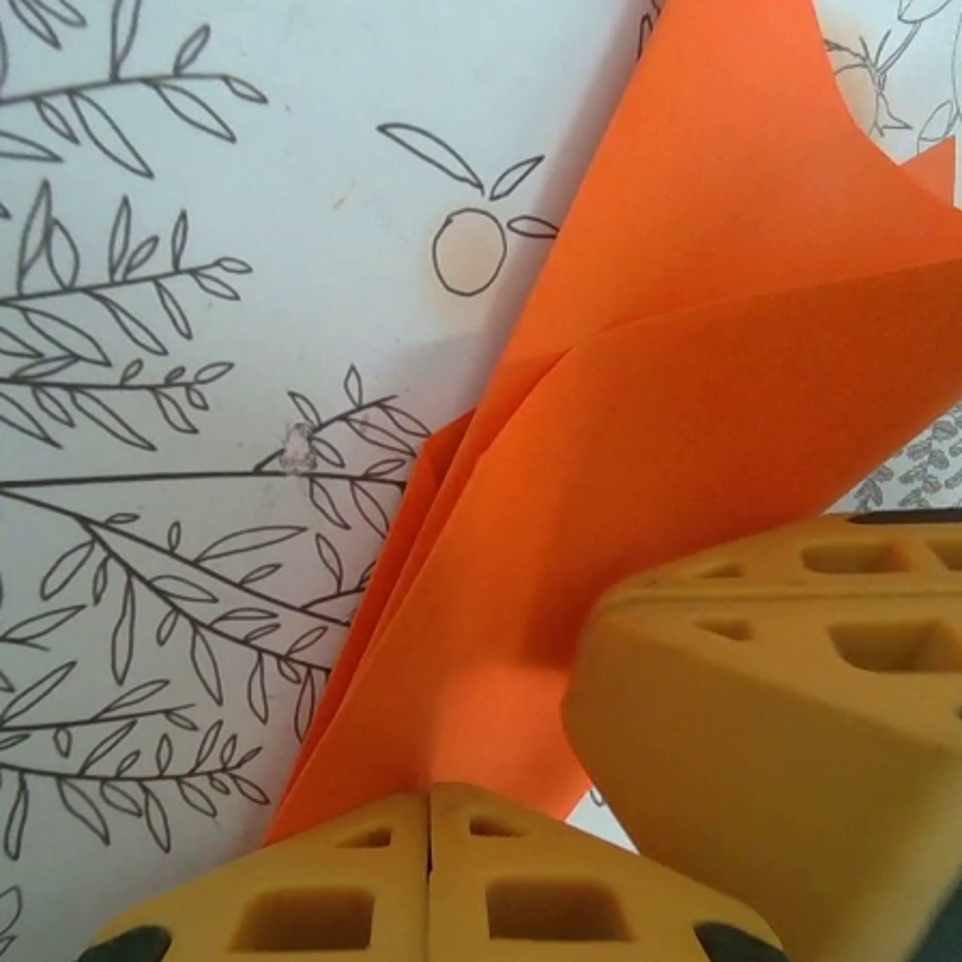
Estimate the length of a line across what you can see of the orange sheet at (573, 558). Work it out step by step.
Actual size ≈ 9.6 cm
Edge pixels: (399, 789), (879, 154)
Size in pixels = √((879 - 399)² + (789 - 154)²) = 796 px
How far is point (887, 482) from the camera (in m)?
0.14
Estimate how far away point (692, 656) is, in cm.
7.7
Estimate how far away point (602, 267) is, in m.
0.09
